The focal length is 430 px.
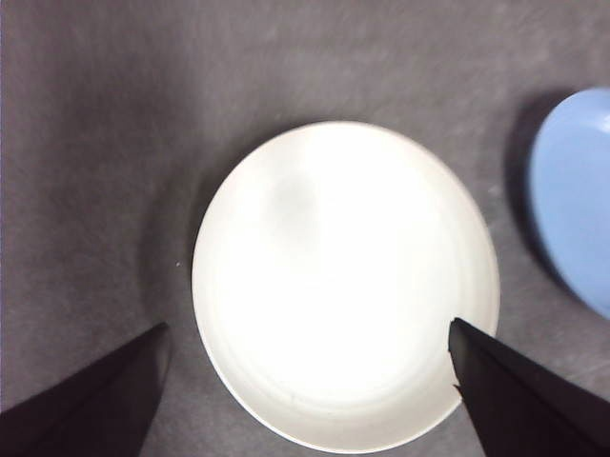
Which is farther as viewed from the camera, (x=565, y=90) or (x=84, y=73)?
(x=565, y=90)

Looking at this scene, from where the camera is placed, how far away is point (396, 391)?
284mm

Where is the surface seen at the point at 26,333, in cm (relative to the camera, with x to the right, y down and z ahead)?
(-15.3, 5.6, 23.3)

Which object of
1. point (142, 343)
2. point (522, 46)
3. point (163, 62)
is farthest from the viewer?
point (522, 46)

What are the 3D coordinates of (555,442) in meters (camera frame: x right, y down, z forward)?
(0.043, 0.038, 0.077)

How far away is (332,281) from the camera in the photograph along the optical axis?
290mm

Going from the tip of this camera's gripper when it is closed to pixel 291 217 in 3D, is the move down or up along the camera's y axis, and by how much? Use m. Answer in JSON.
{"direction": "up", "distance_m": 0.037}

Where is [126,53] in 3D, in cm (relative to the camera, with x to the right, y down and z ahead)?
(-11.8, -11.2, 27.6)

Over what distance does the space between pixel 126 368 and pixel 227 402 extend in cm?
17.9

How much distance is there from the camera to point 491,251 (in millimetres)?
307

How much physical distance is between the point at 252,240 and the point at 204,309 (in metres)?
0.055

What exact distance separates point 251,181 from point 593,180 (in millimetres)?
300

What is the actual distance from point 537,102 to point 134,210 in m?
0.338

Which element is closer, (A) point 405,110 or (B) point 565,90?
(A) point 405,110

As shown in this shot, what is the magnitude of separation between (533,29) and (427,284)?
0.264 metres

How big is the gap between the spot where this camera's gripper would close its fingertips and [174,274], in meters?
0.163

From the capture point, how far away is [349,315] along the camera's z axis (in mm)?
289

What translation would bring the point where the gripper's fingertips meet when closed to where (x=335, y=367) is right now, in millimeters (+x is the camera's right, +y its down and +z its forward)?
(14, 60, 157)

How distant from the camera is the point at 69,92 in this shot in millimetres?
262

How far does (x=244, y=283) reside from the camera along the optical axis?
0.271 m

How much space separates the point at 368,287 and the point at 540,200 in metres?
0.167

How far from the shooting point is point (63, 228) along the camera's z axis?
9.75 inches

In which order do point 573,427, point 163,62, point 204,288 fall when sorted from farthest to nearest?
1. point 163,62
2. point 204,288
3. point 573,427

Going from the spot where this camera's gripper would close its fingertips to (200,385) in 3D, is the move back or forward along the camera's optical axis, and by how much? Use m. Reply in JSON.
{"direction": "forward", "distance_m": 0.133}

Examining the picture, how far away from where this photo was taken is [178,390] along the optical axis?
0.252 meters

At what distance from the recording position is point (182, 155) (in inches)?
10.86
